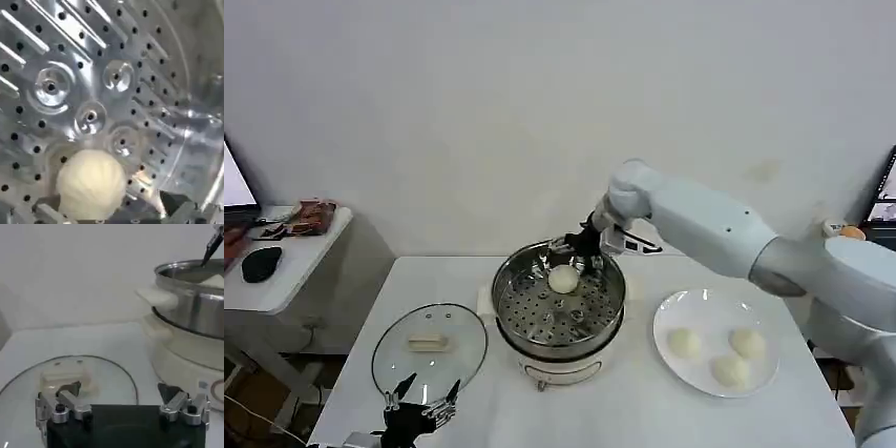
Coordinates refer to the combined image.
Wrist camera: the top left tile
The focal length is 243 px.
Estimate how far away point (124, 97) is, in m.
0.27
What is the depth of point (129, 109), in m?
0.27
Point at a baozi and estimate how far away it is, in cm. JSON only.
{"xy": [89, 183], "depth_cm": 22.3}
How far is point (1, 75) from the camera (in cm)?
20.4
